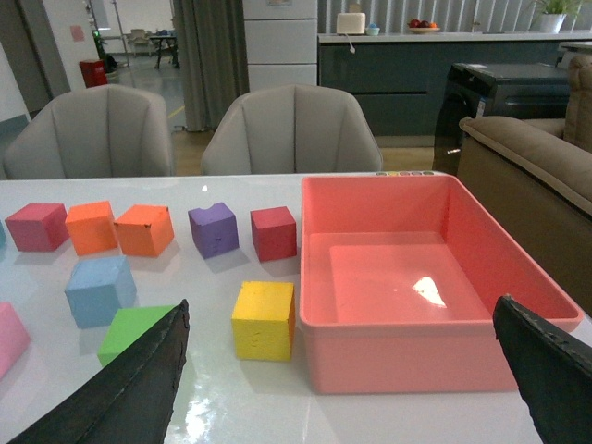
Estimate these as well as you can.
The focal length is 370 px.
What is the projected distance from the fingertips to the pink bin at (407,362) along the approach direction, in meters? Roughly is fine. 0.15 meters
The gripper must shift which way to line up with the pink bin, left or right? right
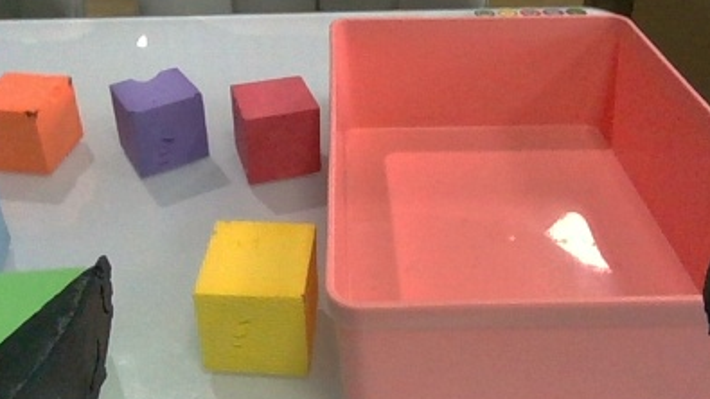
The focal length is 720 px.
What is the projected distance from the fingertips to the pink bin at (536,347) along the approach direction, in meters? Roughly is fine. 0.15 meters
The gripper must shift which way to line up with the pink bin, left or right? right
